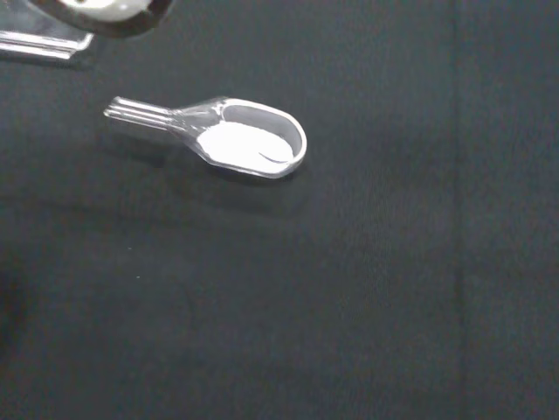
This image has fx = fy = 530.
Operator: I'd like the distance from the camera to the point at (161, 199). (Unit: millimeters)
Robot: 267mm.
Operator: Kindly provide the distance between the point at (281, 190) and the point at (32, 204). (Unit: millimeters)
Robot: 122mm.
Operator: What's the camera's distance to the point at (152, 364) in millimeters?
Robot: 227mm.
